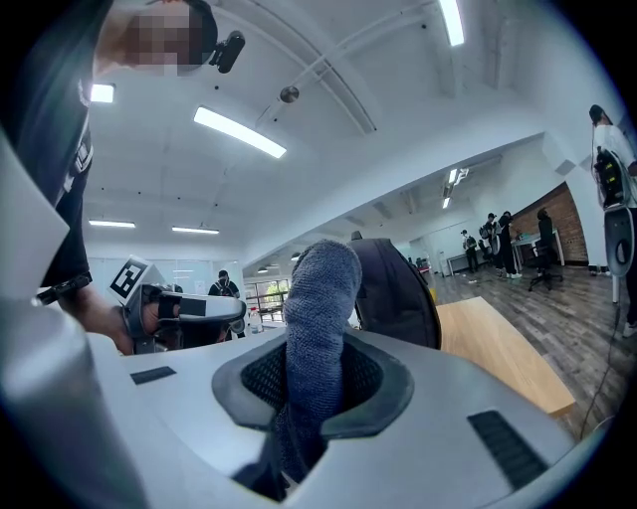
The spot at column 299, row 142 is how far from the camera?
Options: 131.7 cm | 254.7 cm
254.7 cm

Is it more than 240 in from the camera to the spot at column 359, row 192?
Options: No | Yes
No

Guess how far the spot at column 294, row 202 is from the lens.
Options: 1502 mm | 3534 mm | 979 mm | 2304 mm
3534 mm

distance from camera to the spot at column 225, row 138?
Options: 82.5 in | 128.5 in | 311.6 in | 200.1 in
82.5 in

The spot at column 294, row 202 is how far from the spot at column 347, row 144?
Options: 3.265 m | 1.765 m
1.765 m

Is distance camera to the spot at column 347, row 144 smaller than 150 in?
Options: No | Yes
Yes

